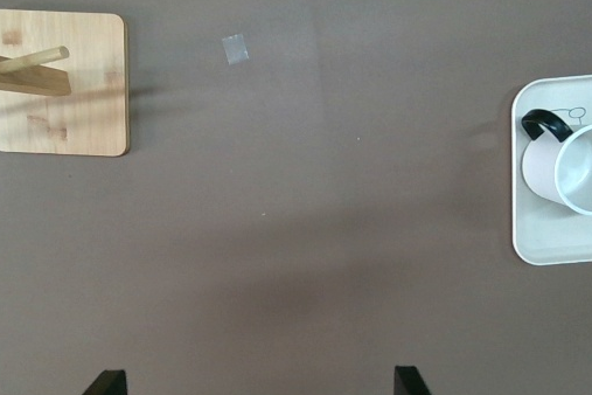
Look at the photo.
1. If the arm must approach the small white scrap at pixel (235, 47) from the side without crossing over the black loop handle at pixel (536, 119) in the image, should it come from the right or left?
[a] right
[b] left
[b] left
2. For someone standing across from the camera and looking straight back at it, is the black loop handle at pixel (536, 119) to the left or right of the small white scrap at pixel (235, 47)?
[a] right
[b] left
[b] left
